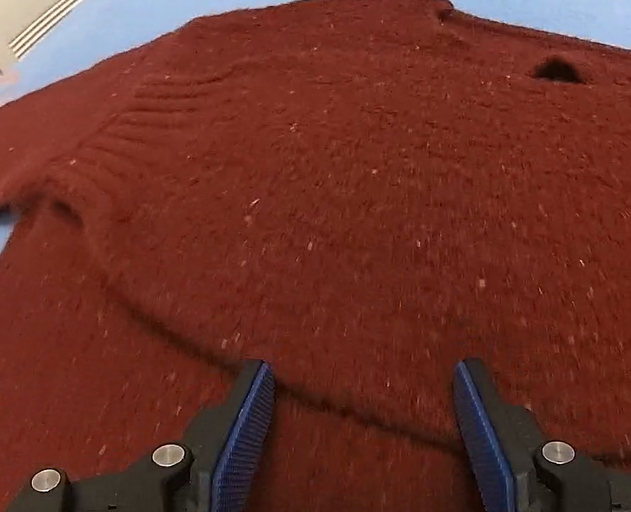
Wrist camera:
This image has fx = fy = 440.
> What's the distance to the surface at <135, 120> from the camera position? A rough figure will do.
0.21 m
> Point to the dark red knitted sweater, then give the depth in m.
<446, 210>, 0.14 m
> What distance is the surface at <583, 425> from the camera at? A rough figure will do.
0.09 m
